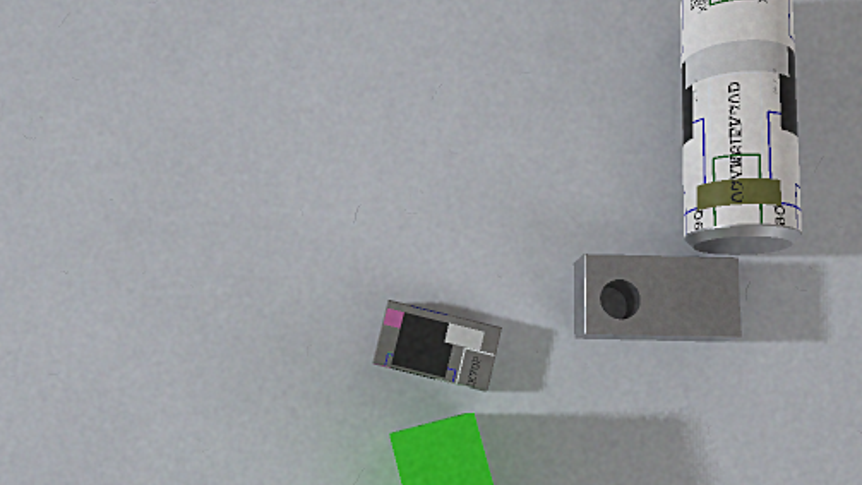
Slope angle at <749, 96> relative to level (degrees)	11
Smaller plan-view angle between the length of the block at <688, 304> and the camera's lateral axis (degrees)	1
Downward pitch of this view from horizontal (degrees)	78
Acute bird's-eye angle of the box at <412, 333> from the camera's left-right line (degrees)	13
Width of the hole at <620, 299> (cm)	2.0
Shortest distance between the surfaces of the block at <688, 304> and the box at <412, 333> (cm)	3.9
